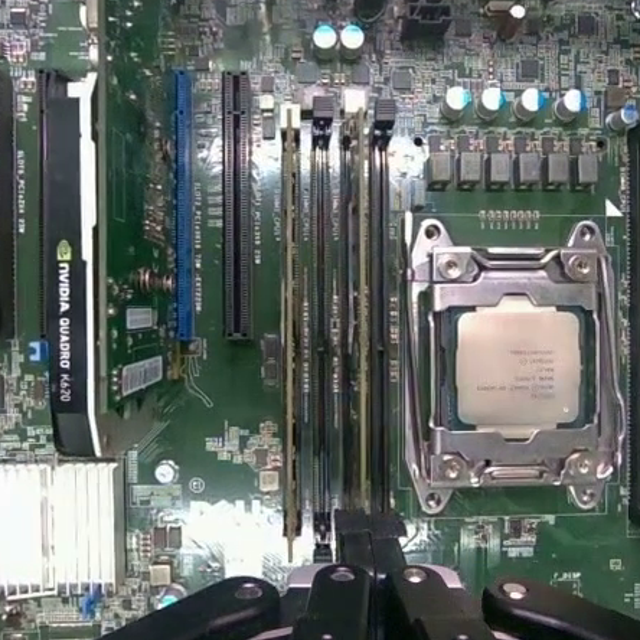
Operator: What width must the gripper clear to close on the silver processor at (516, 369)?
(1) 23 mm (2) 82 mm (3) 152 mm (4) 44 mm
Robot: 4
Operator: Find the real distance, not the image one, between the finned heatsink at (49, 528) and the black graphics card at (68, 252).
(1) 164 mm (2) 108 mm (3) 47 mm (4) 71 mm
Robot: 2
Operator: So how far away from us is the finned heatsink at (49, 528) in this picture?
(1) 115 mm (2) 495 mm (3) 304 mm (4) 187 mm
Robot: 4
